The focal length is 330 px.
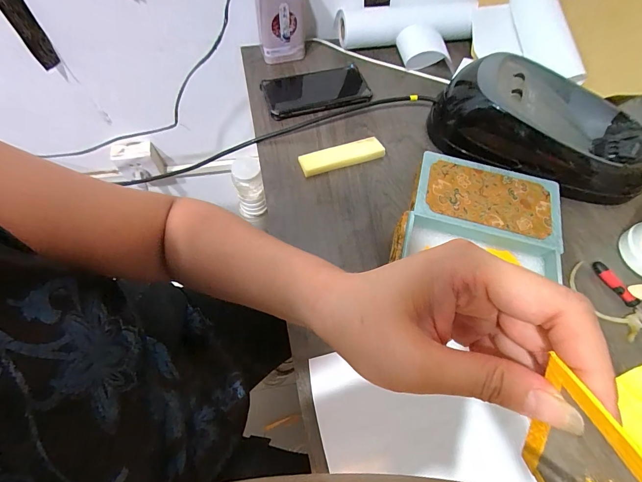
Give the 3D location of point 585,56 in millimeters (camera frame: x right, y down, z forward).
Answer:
(542, -376, 672)

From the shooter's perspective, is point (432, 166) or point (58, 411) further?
point (432, 166)

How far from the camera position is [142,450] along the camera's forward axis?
0.834 ft

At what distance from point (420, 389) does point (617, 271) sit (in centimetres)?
43.4

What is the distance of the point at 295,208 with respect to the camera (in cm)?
44.2

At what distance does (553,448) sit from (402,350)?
0.078m

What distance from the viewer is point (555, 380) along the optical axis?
127mm

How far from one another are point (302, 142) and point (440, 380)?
0.419 meters

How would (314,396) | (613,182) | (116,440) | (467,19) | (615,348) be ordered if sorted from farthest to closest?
(467,19)
(613,182)
(615,348)
(314,396)
(116,440)

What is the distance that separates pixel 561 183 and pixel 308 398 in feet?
1.384

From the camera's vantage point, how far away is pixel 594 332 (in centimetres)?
11.3

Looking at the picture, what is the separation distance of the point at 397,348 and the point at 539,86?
1.600 ft

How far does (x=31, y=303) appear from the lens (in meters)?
0.198

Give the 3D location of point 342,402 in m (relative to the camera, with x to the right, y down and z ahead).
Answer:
(0.022, 0.163, 0.332)

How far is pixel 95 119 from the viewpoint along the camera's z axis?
0.668 meters

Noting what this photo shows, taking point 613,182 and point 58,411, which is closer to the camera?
point 58,411

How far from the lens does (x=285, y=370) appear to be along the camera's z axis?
2.546ft

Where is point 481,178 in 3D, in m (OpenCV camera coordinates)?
(0.212, -0.082, 0.434)

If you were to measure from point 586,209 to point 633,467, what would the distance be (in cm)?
46.1

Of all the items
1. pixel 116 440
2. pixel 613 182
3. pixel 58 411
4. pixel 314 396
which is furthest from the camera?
pixel 613 182

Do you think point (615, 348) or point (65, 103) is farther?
point (65, 103)

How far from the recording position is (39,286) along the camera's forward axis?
199mm

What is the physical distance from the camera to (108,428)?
0.756ft
